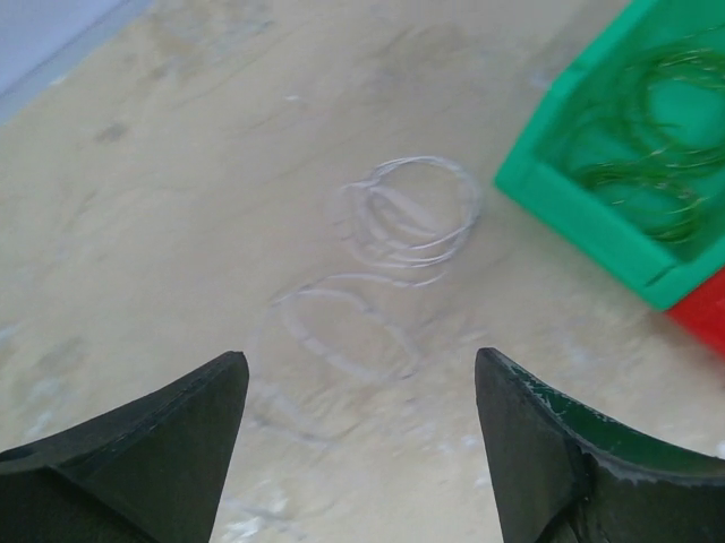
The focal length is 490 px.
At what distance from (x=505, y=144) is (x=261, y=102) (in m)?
0.175

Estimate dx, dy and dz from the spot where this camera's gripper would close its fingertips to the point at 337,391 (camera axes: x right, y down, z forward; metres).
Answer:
(-0.015, 0.048, 0.152)

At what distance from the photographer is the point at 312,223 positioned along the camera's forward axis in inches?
12.88

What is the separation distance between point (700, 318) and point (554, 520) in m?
0.220

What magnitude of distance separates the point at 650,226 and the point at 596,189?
0.130 ft

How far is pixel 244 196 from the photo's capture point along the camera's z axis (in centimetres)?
33.8

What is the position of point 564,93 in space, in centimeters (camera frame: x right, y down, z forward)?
(10.2, -9.0, 23.9)

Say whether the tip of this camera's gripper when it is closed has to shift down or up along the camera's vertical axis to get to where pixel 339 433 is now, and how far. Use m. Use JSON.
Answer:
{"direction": "down", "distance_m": 0.072}

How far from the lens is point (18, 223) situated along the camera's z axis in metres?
0.358

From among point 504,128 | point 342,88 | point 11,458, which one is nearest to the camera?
point 11,458

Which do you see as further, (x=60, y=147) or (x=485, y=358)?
(x=60, y=147)

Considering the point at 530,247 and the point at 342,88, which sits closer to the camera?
the point at 530,247

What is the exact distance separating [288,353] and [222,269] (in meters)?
0.073

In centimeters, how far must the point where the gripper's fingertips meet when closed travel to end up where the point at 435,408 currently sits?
15.9

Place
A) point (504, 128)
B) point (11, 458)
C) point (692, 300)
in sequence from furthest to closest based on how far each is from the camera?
point (504, 128)
point (692, 300)
point (11, 458)

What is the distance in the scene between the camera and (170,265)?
1.098 ft

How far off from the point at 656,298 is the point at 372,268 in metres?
0.165

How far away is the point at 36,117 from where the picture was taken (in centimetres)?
37.7

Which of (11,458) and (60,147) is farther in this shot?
(60,147)

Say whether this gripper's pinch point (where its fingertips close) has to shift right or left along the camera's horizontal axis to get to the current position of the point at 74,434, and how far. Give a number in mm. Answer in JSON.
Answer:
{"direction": "left", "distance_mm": 49}

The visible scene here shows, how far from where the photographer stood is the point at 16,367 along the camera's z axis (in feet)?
1.095

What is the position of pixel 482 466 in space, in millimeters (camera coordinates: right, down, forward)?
(70, 114, 279)

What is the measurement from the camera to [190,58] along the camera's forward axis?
1.213 feet

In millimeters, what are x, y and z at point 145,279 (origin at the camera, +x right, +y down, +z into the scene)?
(-146, 6, 335)

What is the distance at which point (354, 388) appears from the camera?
0.300 m

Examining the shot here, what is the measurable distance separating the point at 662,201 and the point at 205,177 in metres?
0.302

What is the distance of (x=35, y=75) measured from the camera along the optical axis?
1.281 feet
